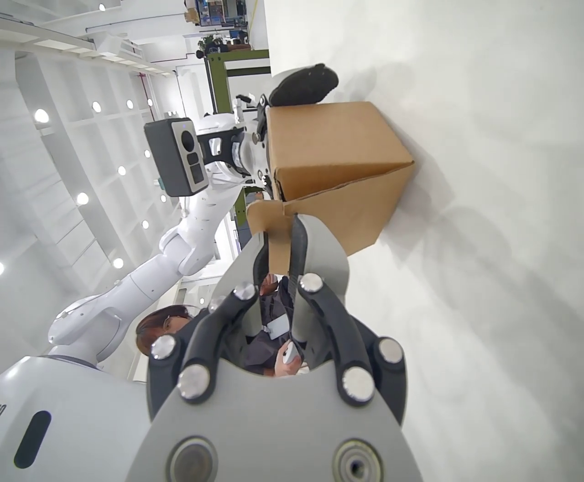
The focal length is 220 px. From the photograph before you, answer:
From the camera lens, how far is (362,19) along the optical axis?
0.147 meters

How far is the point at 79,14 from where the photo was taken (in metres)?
3.949

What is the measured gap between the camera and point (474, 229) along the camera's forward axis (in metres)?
0.101

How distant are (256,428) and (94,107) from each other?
6.661m

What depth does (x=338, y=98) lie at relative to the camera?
0.212 m

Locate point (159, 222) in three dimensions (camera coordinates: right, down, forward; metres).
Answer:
(-3.601, -0.275, 6.348)

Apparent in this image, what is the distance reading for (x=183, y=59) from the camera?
545.9 centimetres

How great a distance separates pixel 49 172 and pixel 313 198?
18.425 ft

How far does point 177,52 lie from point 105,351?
7.289m

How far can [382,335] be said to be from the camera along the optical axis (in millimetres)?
220

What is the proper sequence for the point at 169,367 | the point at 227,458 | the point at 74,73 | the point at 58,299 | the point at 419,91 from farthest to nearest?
the point at 74,73
the point at 58,299
the point at 419,91
the point at 169,367
the point at 227,458

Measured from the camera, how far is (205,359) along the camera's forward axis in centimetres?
6.2

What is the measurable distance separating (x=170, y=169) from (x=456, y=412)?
0.929 feet

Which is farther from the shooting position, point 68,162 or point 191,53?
point 191,53

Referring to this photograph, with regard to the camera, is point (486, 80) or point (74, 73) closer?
point (486, 80)

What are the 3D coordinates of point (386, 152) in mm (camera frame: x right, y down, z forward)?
(62, -47, 127)

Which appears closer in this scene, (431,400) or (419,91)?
(419,91)

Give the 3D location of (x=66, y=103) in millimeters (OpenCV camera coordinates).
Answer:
(-4203, -2513, 3920)

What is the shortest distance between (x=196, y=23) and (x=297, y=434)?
21.638 feet

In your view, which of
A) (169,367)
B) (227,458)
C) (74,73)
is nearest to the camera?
(227,458)

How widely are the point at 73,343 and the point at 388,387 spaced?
0.617 m

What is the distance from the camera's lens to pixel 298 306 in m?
0.087

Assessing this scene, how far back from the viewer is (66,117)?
3.890m
